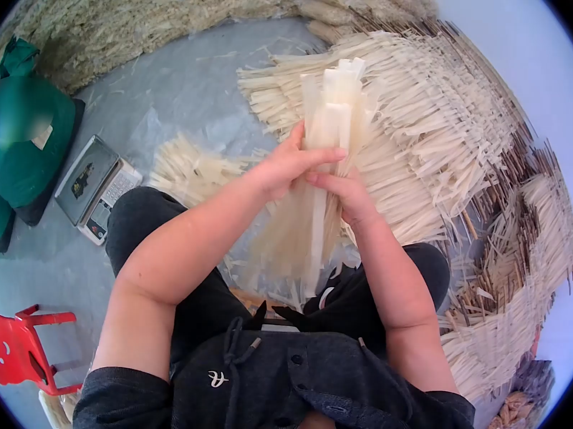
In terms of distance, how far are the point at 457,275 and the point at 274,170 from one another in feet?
3.996

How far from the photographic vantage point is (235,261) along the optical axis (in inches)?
27.79

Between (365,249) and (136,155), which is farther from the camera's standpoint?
(136,155)

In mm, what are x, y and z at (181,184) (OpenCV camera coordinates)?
(-350, -101, 671)

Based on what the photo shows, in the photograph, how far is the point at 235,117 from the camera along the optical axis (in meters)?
0.842

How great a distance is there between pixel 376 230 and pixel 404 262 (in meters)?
0.070

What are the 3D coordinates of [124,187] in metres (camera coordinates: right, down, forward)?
(-0.602, -0.097, 0.653)

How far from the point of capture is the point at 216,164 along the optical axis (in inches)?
28.16

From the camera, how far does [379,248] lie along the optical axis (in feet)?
0.987

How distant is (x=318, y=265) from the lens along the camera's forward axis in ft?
1.083

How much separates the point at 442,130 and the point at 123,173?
49.61 inches

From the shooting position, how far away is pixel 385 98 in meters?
0.723

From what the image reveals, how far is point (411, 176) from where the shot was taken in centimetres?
72.4

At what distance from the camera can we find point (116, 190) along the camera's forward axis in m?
0.632

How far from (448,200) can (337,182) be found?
0.671 metres

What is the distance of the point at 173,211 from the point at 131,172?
576 millimetres

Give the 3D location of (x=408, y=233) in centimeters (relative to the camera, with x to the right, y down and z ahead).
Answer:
(46.9, 7.5, 74.6)

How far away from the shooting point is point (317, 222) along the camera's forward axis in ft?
1.050

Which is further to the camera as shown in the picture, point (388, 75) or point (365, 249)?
point (388, 75)

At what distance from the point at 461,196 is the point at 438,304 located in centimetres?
54.6
